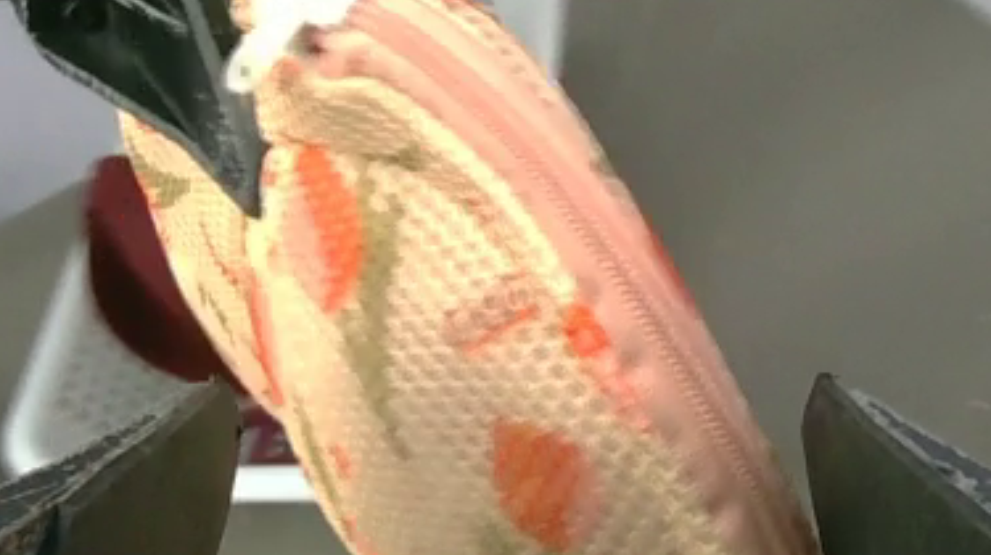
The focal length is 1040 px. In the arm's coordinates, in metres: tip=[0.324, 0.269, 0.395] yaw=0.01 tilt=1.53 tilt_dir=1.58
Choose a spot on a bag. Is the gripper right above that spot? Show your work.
Bag: pixel (469, 329)
Going straight down, the gripper lands at: (520, 405)
Offset right in the picture ≈ -0.007 m
Offset up in the picture ≈ 0.009 m
Picture right, in the arm's axes = (cos(yaw), sin(yaw)) = (cos(0.01), sin(0.01)) = (1.000, 0.010)
Picture up, in the arm's axes = (-sin(yaw), cos(yaw)) = (-0.010, 1.000)
Move = offset right · picture right + offset up · picture up = -0.007 · (1.000, 0.010) + 0.009 · (-0.010, 1.000) = (-0.007, 0.009) m
Goal = tip + move = (0.324, 0.269) + (-0.007, 0.009) = (0.317, 0.278) m
Length of the move = √((-0.007)² + 0.009²) = 0.011 m
Lined up (within 0.02 m)? 0.011 < 0.02, so yes
